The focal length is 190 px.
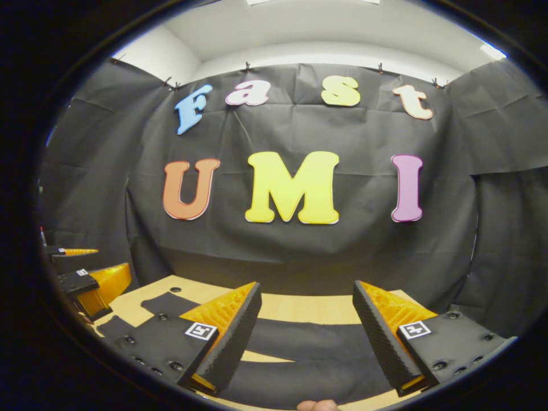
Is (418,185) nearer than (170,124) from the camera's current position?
Yes

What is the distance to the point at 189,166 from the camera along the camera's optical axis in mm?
798

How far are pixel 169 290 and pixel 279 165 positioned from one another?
31.05 inches

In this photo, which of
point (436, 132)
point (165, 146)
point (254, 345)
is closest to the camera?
point (254, 345)

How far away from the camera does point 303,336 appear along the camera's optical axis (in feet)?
1.274

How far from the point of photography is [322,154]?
677 millimetres

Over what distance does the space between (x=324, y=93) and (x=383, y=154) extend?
463 millimetres

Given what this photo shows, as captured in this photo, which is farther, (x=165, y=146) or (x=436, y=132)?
(x=165, y=146)

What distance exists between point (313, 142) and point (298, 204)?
0.294 metres

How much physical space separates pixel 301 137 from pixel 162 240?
843mm

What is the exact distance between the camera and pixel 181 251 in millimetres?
759

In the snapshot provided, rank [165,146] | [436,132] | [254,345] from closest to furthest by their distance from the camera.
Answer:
1. [254,345]
2. [436,132]
3. [165,146]

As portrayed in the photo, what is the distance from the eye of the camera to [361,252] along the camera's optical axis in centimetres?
61.8

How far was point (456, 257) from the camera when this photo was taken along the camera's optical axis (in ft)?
1.617

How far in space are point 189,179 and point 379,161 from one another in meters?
0.835

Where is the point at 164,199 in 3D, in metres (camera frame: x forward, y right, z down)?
(0.795, -0.554, -0.037)

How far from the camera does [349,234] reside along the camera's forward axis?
62.1cm

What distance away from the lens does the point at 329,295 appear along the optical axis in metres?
0.672

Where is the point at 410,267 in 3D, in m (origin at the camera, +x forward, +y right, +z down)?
(0.594, 0.590, 0.314)

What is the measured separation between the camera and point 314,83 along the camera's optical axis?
745 mm

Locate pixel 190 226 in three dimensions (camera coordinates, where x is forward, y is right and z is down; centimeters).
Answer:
(75.9, -38.0, 10.1)

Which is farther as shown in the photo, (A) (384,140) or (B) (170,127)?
(B) (170,127)

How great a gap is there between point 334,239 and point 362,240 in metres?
0.112
